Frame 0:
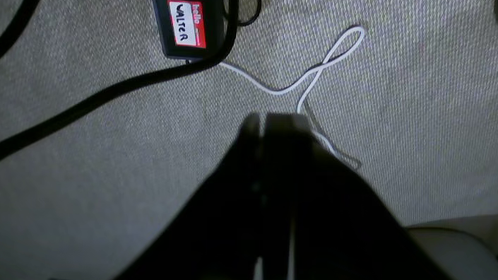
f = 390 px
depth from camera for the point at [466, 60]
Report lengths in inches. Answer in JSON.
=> {"result_in": 19.0}
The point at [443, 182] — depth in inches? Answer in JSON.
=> {"result_in": 25.4}
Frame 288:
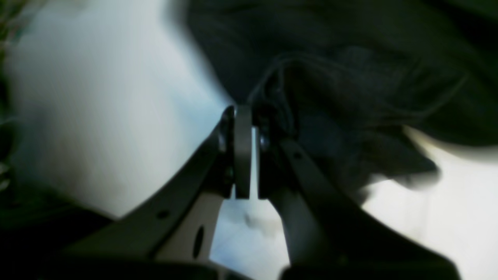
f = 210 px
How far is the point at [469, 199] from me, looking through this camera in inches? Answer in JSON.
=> {"result_in": 7.1}
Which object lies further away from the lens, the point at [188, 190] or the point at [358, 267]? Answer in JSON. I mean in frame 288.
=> {"result": "point at [188, 190]"}
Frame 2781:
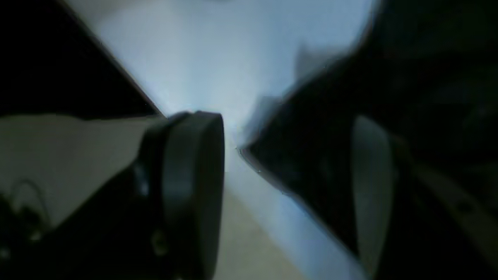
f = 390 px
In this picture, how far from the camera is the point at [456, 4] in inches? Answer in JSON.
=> {"result_in": 5.8}
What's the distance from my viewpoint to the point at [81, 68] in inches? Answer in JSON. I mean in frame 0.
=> {"result_in": 21.7}
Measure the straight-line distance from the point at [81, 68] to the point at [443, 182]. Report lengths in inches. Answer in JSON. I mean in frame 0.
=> {"result_in": 23.4}
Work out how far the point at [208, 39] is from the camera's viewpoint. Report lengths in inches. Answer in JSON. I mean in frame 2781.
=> {"result_in": 9.0}
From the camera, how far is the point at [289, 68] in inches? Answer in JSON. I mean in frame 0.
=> {"result_in": 20.1}
